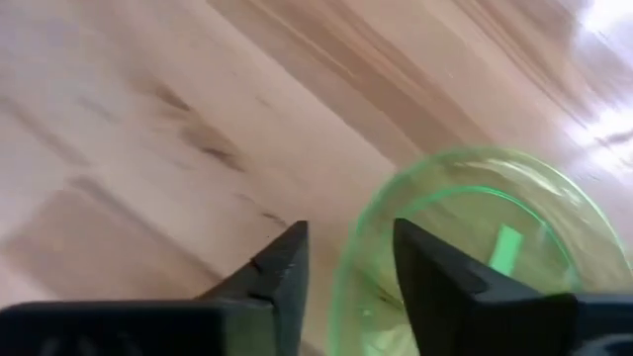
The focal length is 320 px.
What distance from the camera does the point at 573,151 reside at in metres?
0.18

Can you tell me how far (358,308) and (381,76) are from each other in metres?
0.11

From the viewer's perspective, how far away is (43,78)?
0.436ft

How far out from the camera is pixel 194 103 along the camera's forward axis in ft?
0.47

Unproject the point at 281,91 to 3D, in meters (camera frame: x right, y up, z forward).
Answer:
(-0.019, 0.041, 0.151)

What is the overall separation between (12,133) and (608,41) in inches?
12.52

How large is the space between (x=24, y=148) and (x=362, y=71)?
14.9 centimetres

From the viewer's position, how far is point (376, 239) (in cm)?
14.5

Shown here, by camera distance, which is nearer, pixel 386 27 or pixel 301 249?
pixel 301 249

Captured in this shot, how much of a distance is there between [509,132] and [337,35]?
10.5 centimetres

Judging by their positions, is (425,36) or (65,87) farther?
(425,36)

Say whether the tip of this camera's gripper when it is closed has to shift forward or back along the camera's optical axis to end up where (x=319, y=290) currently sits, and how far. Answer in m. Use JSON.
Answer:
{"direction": "forward", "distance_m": 0.027}

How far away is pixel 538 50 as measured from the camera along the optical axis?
0.19m

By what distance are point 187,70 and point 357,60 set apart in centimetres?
8.1

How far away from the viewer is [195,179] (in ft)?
0.45

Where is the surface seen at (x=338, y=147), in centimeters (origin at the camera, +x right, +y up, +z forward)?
(0.7, 1.4, 15.1)

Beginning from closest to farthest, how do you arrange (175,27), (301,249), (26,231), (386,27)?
(301,249), (26,231), (175,27), (386,27)

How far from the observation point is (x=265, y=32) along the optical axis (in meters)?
0.16

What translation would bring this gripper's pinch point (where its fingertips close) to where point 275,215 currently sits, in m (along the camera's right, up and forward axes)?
(-0.031, 0.003, 0.030)

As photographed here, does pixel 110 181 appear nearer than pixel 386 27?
Yes

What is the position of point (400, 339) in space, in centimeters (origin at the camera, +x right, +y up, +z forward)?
(3.3, -7.0, 13.8)

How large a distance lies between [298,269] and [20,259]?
0.375ft

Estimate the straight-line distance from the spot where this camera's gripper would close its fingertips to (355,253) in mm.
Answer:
37

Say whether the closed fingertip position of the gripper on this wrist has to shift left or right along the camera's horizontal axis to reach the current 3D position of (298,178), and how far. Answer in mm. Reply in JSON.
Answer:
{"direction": "left", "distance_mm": 22}

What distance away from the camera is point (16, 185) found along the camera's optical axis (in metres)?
0.12

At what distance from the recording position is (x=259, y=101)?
5.84 inches

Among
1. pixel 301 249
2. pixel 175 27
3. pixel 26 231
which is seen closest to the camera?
pixel 301 249
